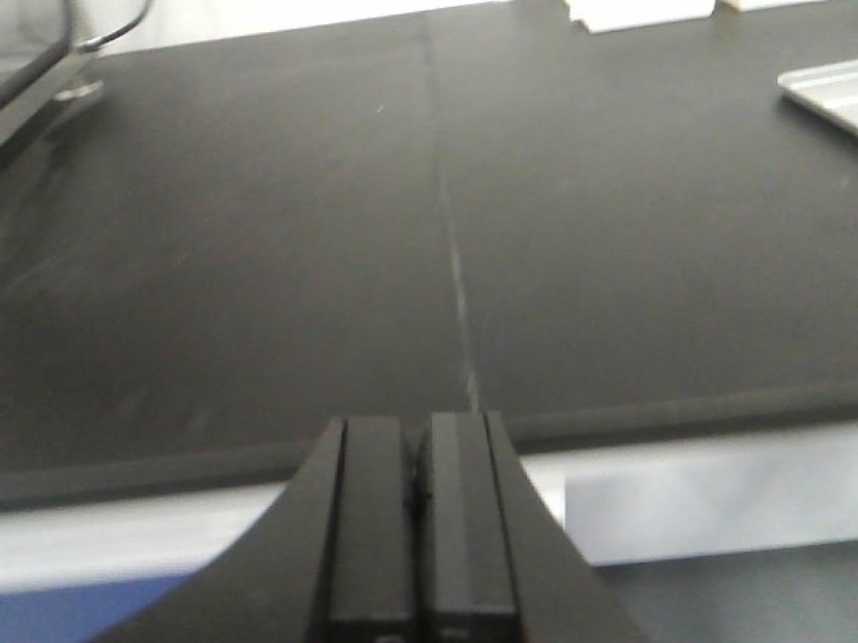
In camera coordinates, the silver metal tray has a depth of 52 centimetres.
